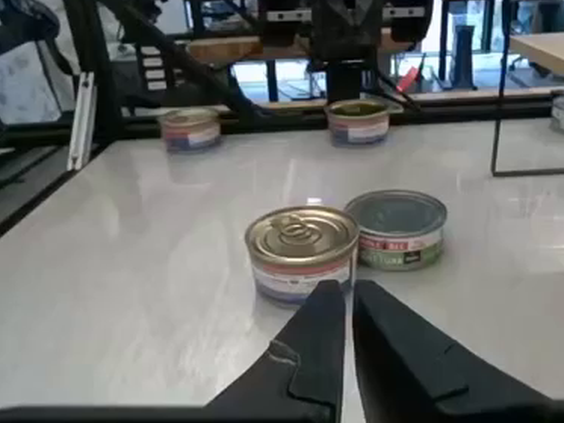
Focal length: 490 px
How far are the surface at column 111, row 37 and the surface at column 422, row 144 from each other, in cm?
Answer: 49.3 centimeters
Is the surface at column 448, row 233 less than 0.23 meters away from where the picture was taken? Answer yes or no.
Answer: No
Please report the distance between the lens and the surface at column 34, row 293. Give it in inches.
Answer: 16.8 inches
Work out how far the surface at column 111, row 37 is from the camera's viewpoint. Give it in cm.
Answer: 76.9 centimeters
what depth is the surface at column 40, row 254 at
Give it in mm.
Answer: 485 millimeters
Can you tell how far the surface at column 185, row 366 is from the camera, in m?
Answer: 0.328 meters
